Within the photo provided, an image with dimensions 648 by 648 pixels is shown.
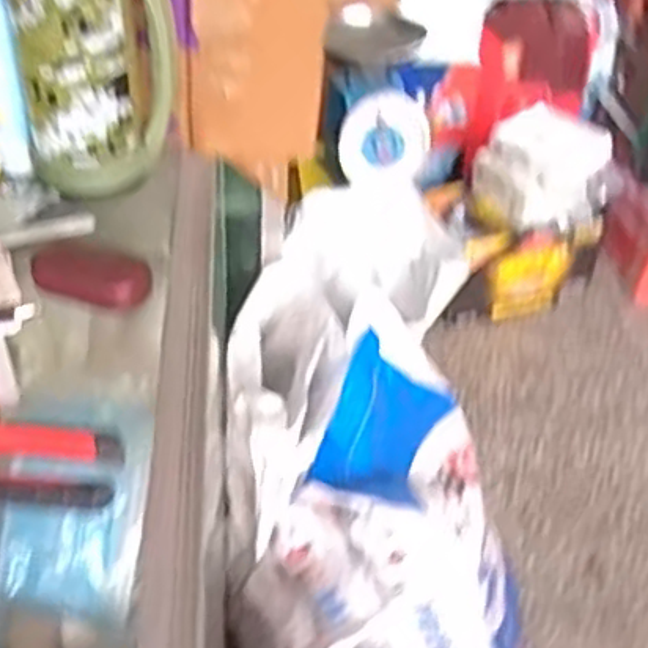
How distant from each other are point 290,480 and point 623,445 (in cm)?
97.9

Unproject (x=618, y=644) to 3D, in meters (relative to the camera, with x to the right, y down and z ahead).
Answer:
(0.467, 0.512, 1.440)

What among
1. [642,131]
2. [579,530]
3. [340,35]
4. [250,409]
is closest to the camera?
[250,409]

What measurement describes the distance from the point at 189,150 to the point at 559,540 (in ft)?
3.595

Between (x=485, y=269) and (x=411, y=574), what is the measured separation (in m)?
0.971

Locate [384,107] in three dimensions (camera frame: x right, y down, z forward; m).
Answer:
(0.111, -0.410, 1.784)

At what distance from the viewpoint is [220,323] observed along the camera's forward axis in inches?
45.61

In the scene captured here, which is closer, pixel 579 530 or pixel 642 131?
pixel 579 530

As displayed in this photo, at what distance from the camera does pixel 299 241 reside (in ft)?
4.530

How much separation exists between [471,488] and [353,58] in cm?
94.0

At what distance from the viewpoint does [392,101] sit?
1.791 metres

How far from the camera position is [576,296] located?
2.062m

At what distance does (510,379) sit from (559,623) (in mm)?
572

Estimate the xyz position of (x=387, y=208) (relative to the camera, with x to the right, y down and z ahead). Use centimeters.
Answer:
(9.6, -17.7, 144.0)

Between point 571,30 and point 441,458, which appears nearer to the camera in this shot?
point 441,458

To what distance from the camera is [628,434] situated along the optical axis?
5.903 ft

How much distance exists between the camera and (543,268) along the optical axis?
199.4 cm

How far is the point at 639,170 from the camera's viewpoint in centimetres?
213.8

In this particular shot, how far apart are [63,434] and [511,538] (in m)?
1.237

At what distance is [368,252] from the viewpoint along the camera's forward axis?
142.9 cm

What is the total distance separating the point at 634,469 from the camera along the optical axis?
5.661ft

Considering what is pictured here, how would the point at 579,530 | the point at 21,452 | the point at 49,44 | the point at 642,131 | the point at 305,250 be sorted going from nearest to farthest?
the point at 21,452 → the point at 49,44 → the point at 305,250 → the point at 579,530 → the point at 642,131

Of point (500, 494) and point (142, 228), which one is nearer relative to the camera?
point (142, 228)
